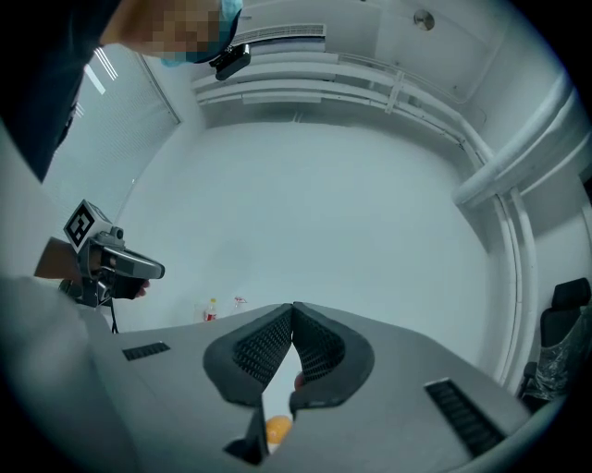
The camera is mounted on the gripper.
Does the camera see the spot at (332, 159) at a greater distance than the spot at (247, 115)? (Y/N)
N
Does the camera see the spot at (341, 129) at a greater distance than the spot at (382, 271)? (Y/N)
Y
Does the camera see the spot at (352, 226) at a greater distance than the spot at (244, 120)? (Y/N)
N
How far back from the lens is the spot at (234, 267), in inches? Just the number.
31
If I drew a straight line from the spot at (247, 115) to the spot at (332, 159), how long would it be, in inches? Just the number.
52
